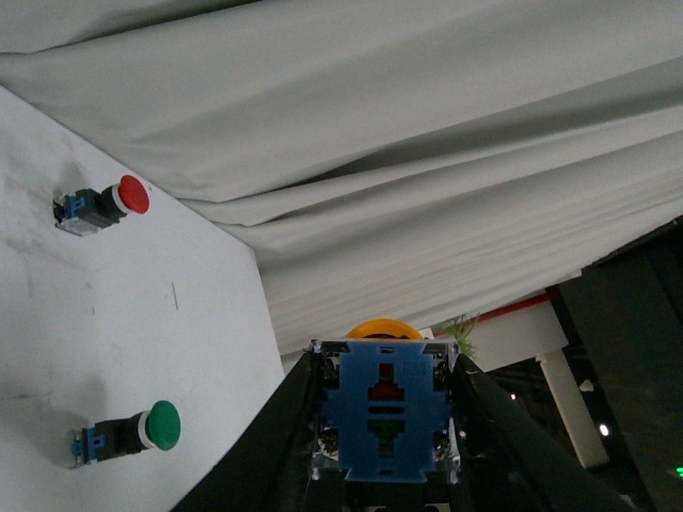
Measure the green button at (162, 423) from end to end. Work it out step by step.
Physical size ~ 3.7 cm
Endpoints: (162, 400), (162, 449)
Apparent size = 449 - 400 = 49 px
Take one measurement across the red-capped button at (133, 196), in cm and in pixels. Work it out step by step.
Physical size ~ 3.8 cm
Endpoints: (124, 176), (142, 213)
Apparent size = sqrt((142 - 124)**2 + (213 - 176)**2) = 41 px
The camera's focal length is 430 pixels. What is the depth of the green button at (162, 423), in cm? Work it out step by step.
Depth = focal length * physical size / apparent size = 430 * 3.7 / 49 = 32.5 cm
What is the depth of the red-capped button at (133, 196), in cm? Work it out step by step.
Depth = focal length * physical size / apparent size = 430 * 3.8 / 41 = 39.9 cm
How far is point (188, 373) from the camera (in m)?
0.539
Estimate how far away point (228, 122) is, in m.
0.495
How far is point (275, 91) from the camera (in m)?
0.460
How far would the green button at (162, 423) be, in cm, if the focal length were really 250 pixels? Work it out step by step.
Depth = focal length * physical size / apparent size = 250 * 3.7 / 49 = 18.9 cm
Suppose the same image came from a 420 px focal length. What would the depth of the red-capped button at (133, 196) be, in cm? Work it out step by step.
Depth = focal length * physical size / apparent size = 420 * 3.8 / 41 = 38.9 cm
